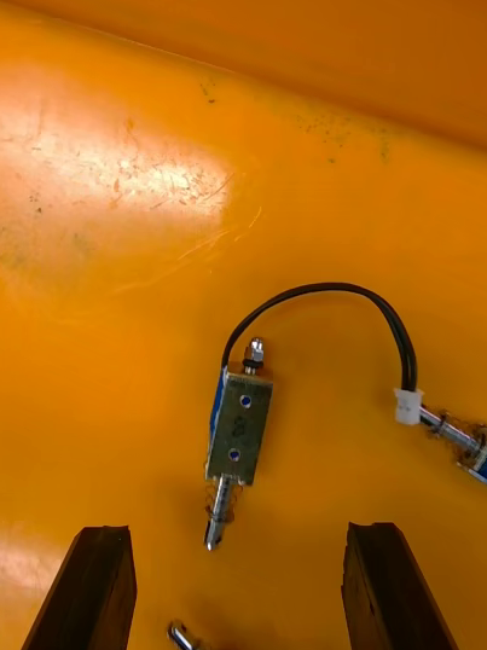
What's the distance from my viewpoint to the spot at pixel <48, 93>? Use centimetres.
13.5 cm
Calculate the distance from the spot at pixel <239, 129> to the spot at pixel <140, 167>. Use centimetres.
3.1 cm
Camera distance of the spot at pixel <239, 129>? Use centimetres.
13.6 cm
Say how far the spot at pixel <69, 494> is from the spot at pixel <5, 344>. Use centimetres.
4.9 cm
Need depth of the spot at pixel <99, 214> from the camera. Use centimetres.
13.8 cm
